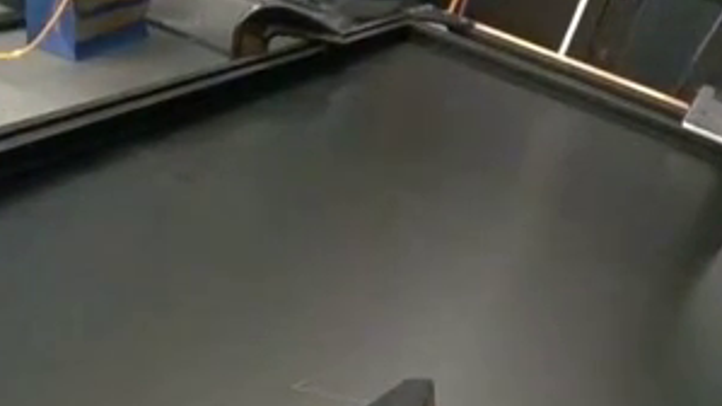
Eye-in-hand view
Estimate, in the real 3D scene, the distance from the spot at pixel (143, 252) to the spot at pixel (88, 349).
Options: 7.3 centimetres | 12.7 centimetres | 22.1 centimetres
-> 7.3 centimetres
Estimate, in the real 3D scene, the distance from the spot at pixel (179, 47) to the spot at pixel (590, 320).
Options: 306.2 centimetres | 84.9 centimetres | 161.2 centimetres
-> 306.2 centimetres
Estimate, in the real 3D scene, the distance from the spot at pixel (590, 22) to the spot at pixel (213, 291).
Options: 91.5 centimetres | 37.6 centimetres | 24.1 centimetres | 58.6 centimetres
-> 91.5 centimetres
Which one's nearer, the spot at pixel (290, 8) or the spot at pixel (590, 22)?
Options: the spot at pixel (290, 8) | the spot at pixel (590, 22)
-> the spot at pixel (290, 8)
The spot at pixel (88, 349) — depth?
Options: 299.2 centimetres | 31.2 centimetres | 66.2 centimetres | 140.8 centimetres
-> 31.2 centimetres
